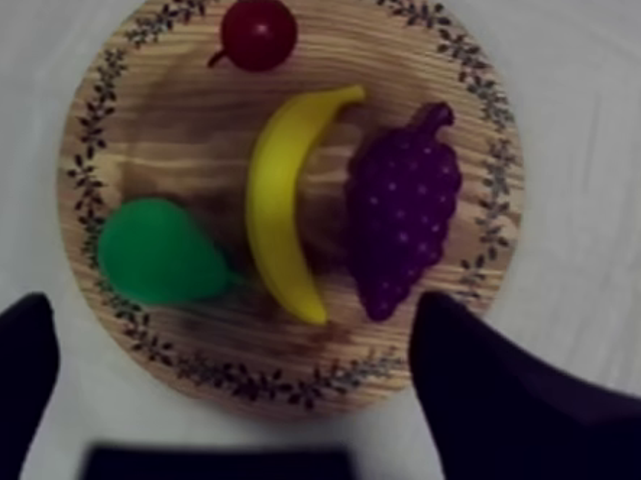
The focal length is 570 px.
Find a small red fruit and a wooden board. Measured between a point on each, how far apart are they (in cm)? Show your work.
Small red fruit: pixel (258, 26), depth ≈ 32.0 cm
Wooden board: pixel (167, 114), depth ≈ 36.4 cm
Gap across the image ≈ 7.5 cm
Depth gap = 36.4 - 32.0 = 4.4 cm
Distance = sqrt(gap across the image^2 + depth gap^2) = sqrt(7.5^2 + 4.4^2) = 8.7 cm
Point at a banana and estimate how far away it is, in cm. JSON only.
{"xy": [298, 122], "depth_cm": 32.7}
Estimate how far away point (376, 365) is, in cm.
34.0
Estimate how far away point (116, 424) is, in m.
0.366
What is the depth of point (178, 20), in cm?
35.9
